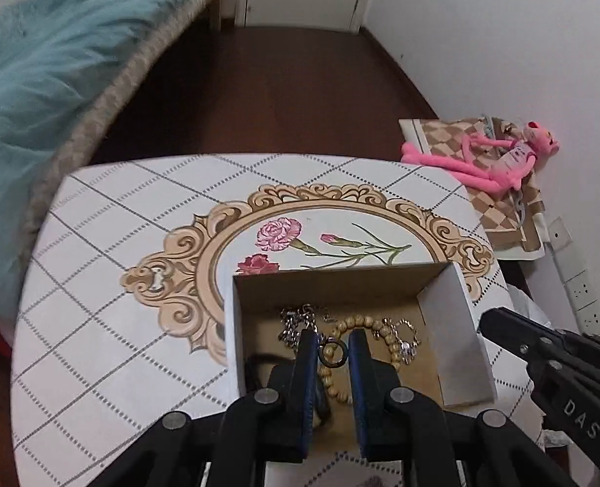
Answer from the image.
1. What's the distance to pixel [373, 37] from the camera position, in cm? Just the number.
170.6
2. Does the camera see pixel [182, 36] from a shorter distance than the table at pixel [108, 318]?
No
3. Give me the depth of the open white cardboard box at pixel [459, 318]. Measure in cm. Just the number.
21.1
